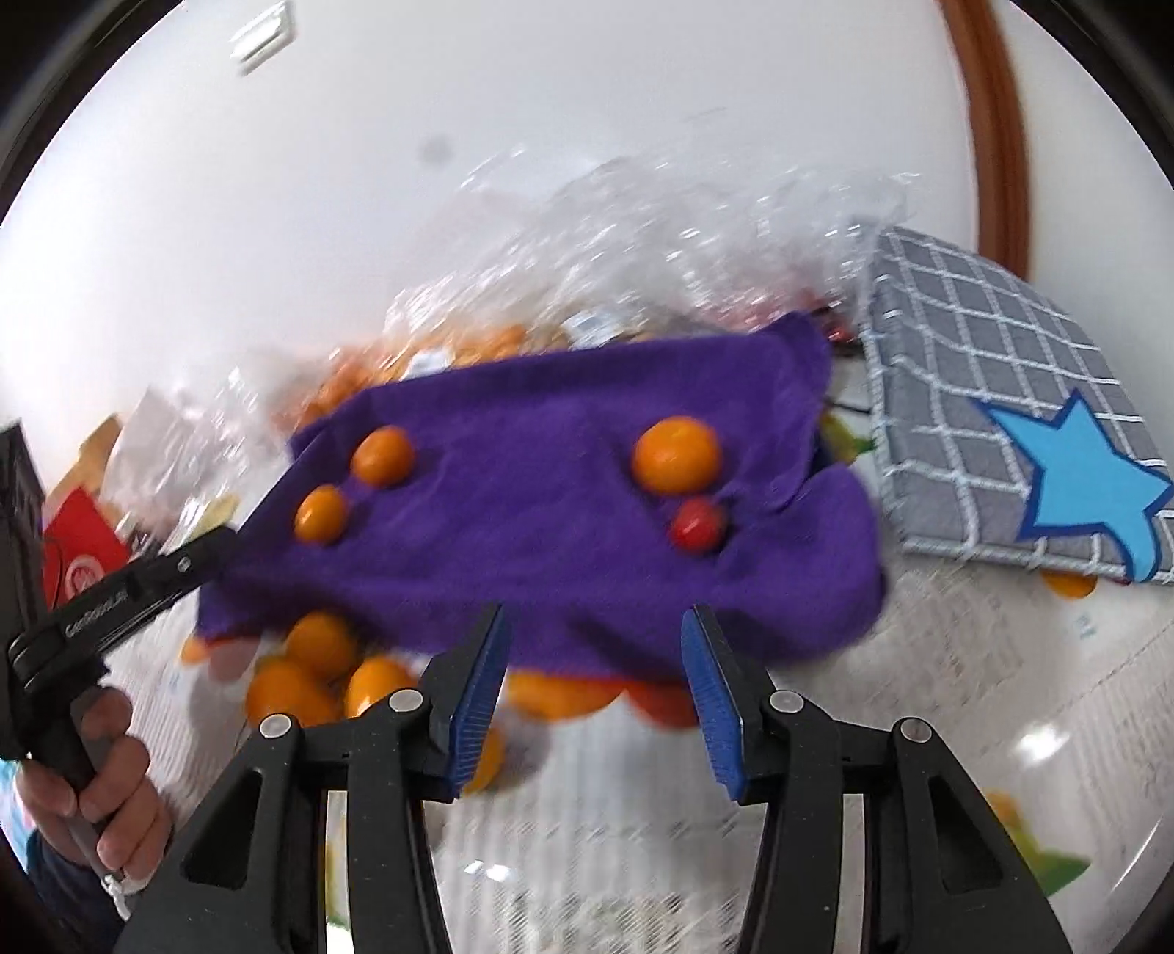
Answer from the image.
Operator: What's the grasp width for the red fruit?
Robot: 2.2 centimeters
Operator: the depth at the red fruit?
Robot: 17.6 centimeters
